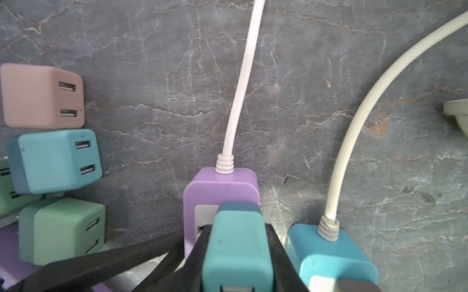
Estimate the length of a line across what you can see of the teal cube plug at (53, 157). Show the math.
Real size ≈ 4.0 cm
Endpoints: (50, 131), (58, 191)
Size in the image = √((58 - 50)² + (191 - 131)²) = 61 px
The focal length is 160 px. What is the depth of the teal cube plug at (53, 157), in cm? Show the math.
Distance from the camera = focal length × real size / size in the image = 160 × 4.0 / 61 = 10.5 cm
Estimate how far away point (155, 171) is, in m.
0.137
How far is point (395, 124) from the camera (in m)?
0.122
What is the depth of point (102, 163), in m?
0.139
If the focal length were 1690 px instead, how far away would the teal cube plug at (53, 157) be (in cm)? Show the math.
Distance from the camera = focal length × real size / size in the image = 1690 × 4.0 / 61 = 110.8 cm
